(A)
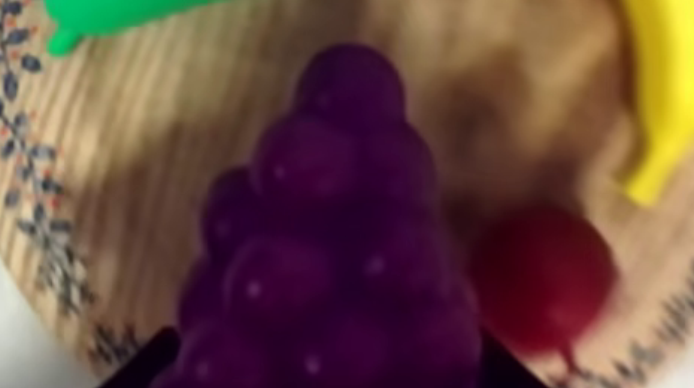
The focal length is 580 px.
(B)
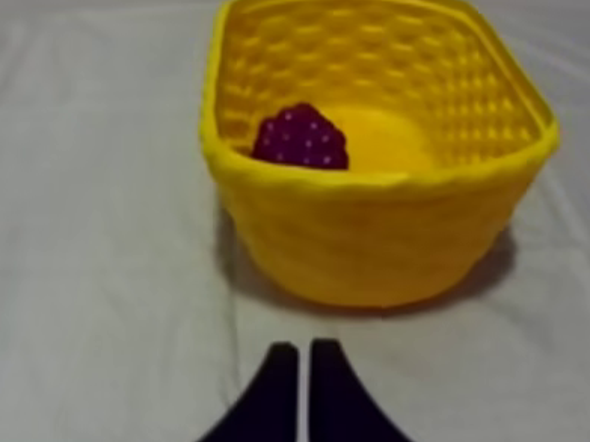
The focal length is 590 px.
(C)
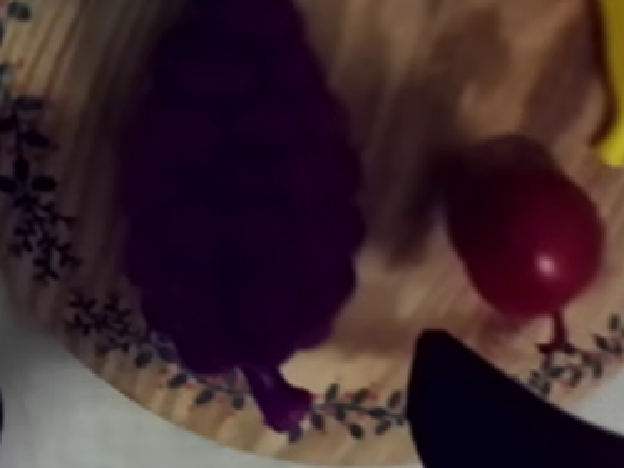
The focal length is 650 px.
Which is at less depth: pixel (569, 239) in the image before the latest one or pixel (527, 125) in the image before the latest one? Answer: Pixel (527, 125) in the image before the latest one.
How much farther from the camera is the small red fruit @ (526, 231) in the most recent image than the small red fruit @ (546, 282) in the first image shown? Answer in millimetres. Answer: 28 mm.
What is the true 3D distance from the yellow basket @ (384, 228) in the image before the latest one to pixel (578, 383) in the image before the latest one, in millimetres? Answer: Approx. 142 mm.
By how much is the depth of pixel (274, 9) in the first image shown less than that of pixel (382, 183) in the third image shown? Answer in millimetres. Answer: 42 mm.
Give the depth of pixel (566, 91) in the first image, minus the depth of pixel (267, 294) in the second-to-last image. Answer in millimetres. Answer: -175 mm.
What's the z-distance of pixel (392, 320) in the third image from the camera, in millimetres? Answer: Approx. 205 mm.
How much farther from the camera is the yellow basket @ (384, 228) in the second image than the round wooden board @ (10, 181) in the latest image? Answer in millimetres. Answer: 89 mm.
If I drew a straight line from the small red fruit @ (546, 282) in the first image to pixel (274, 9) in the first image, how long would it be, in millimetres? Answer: Approx. 99 mm.
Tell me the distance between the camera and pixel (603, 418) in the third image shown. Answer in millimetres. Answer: Approx. 256 mm.
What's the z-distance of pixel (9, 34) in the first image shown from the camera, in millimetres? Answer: Approx. 144 mm.
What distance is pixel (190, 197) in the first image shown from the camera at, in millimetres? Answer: Approx. 163 mm.
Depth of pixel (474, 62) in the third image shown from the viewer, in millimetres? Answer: Approx. 182 mm.
